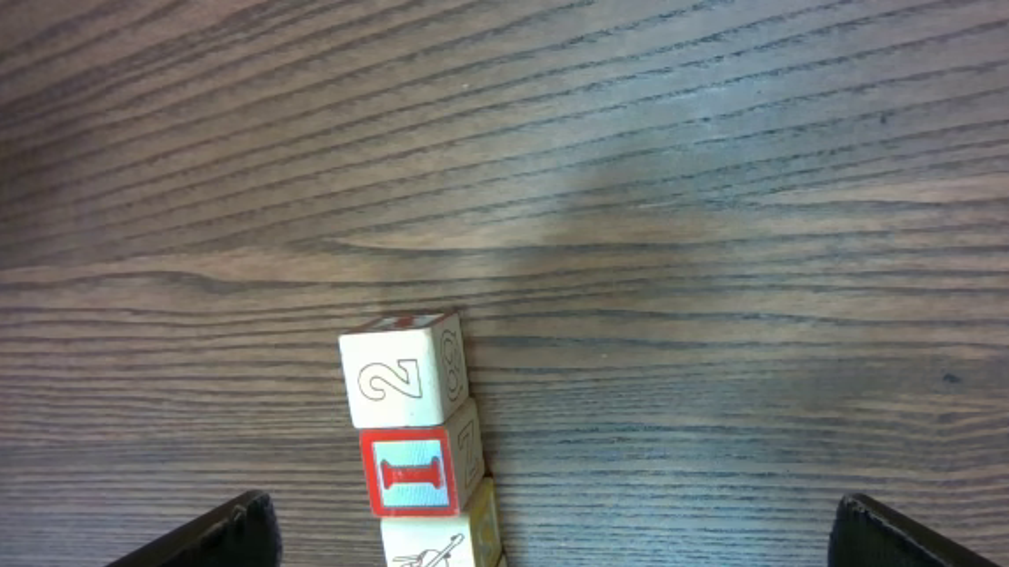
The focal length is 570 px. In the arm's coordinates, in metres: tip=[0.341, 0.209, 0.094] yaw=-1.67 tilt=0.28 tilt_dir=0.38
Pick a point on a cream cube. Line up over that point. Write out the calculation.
Cream cube: at (402, 353)
Going straight down, the gripper lands at: (592, 365)
Error right in the picture ≈ -0.055 m
Error up in the picture ≈ 0.009 m
Picture right, in the arm's axes = (cos(yaw), sin(yaw)) = (cos(-1.67), sin(-1.67)) = (-0.099, -0.995)
Picture up, in the arm's axes = (-sin(yaw), cos(yaw)) = (0.995, -0.099)
Move = error right × picture right + error up × picture up = -0.055 × (-0.099, -0.995) + 0.009 × (0.995, -0.099) = (0.014, 0.054) m
New position = tip + move = (0.341, 0.209) + (0.014, 0.054) = (0.355, 0.263) m
Length of the move = √(0.014² + 0.054²) = 0.056 m
Lined up before moving (within 0.02 m)? 0.056 ≥ 0.02, so no
